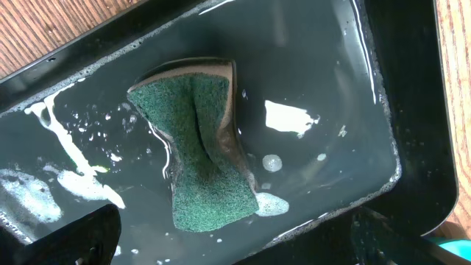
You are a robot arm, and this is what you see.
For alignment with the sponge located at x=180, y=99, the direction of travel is left.
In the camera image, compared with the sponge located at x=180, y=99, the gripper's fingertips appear lower.
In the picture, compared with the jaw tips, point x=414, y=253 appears lower.
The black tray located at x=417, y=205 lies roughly 14 cm from the fingertips.
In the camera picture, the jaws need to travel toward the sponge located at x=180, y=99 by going up.
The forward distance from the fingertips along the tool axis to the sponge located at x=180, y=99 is 3 cm.
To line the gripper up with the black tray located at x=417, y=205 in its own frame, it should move 12 cm to the right and 4 cm down.
